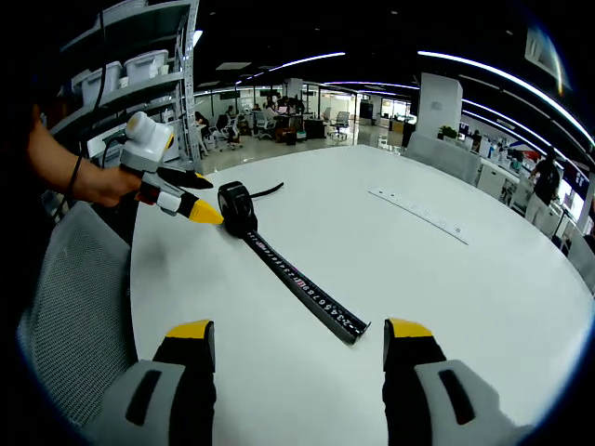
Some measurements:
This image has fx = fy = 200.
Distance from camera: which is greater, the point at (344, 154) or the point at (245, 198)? The point at (344, 154)
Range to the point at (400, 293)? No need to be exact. 24 cm
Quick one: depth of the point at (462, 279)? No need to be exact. 24 cm
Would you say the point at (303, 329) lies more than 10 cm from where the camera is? Yes
